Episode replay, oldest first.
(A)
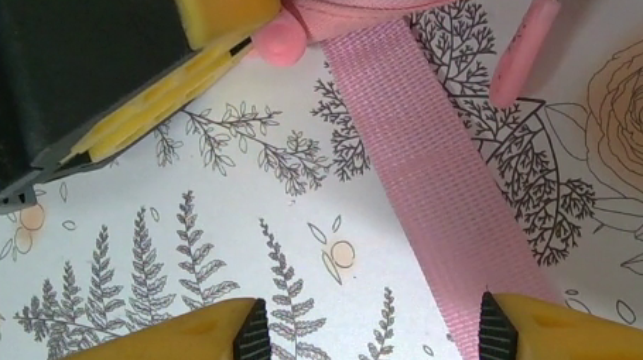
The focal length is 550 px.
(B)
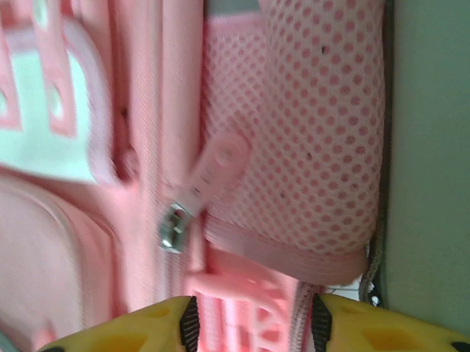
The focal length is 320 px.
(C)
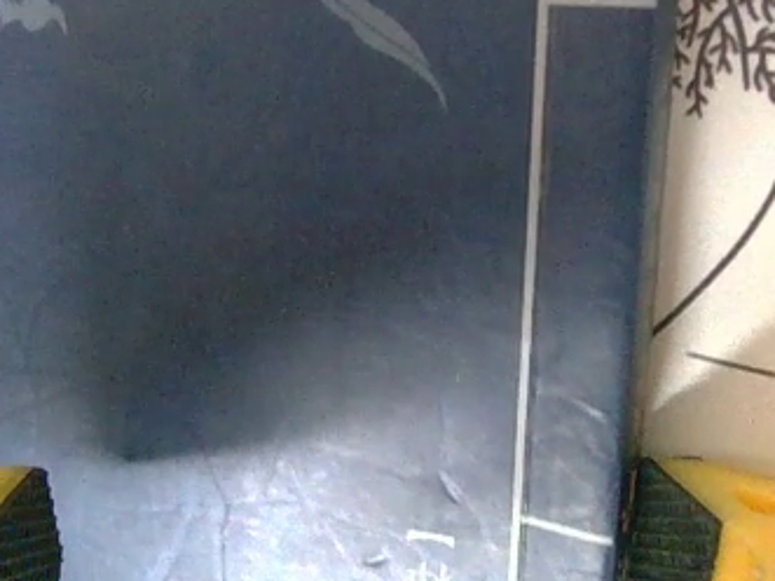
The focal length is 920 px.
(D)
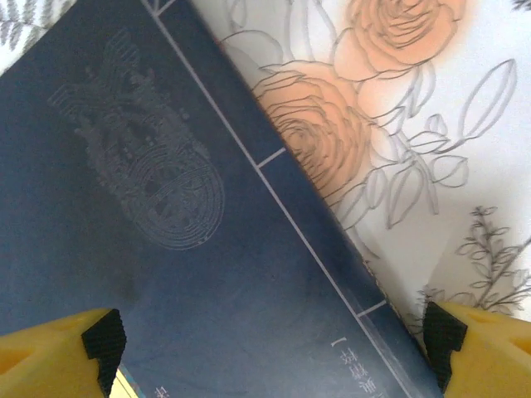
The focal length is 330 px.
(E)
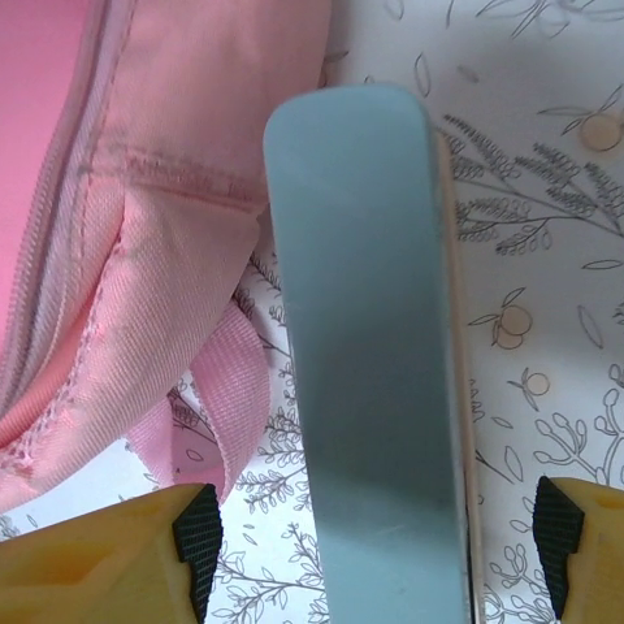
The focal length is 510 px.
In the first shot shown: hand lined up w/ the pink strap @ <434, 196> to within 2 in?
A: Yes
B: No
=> A
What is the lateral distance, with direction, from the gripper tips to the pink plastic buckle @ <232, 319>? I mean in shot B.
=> 0.3 in to the left.
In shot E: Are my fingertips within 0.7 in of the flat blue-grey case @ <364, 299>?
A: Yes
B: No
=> B
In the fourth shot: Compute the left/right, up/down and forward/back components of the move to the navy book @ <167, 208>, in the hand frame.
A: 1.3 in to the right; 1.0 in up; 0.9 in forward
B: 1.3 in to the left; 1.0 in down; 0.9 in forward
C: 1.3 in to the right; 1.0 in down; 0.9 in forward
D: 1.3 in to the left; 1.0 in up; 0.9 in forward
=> D
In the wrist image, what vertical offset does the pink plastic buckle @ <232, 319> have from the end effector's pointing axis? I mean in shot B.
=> 0.6 in down.
